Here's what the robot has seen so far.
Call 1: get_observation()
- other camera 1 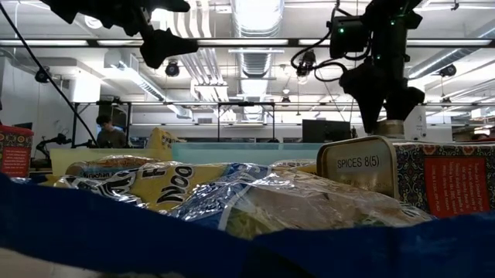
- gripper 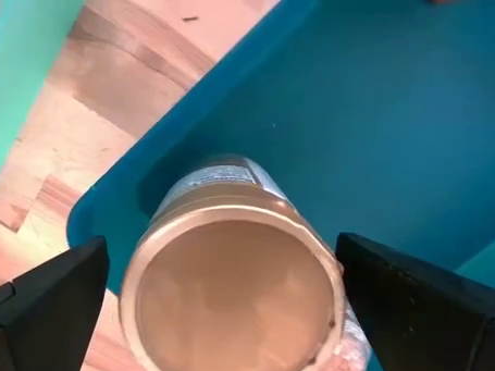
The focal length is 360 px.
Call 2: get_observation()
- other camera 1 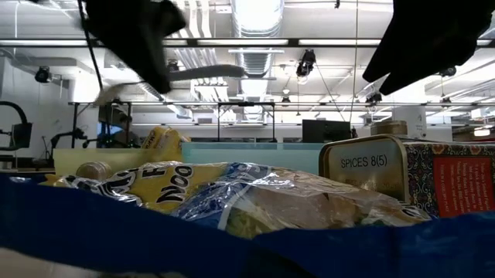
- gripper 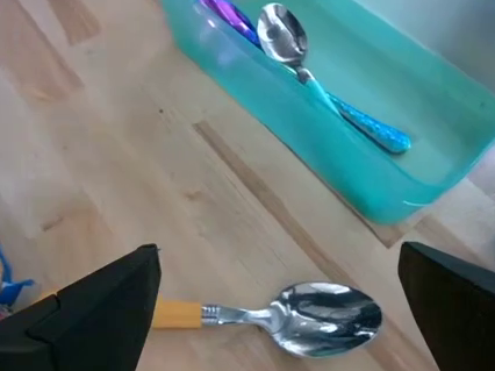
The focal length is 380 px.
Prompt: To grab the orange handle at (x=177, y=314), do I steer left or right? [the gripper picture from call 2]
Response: left

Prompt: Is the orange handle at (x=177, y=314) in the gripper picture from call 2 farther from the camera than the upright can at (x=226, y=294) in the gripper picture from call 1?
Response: yes

